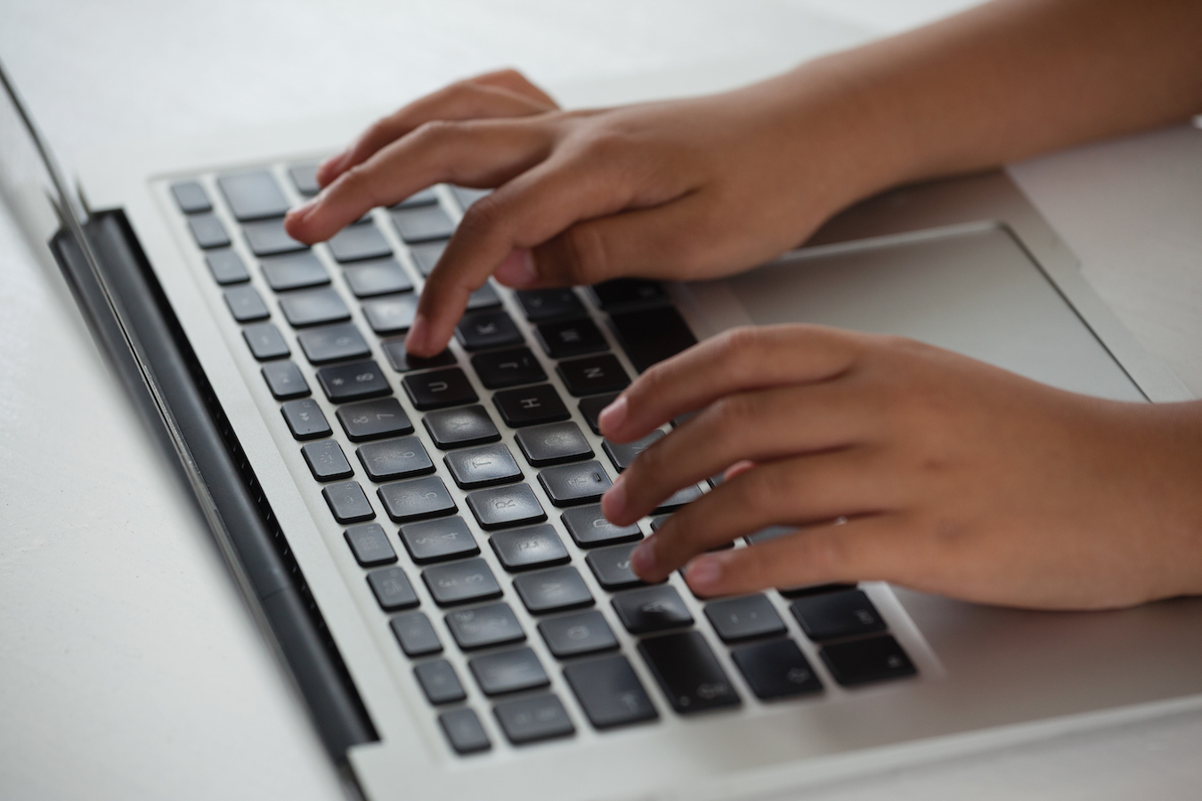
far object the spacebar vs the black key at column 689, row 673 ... the spacebar
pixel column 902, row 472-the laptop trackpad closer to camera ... pixel column 902, row 472
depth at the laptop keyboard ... 16.3in
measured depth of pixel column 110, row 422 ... 17.2in
